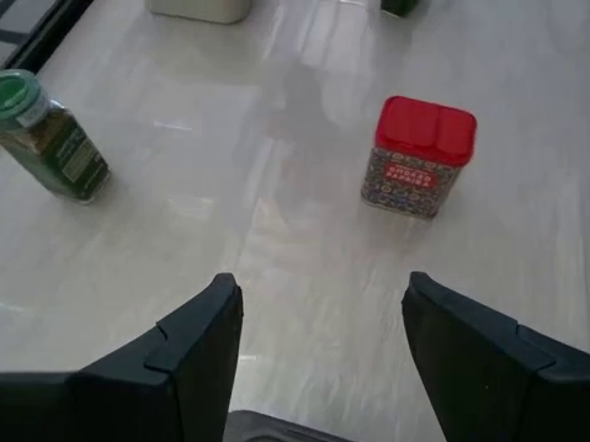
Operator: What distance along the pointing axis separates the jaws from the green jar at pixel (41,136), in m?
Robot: 0.197 metres
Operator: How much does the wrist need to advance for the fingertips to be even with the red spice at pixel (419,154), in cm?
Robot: 17.4 centimetres
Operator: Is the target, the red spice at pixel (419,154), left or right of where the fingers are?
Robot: right
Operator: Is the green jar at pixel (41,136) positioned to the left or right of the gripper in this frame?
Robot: left
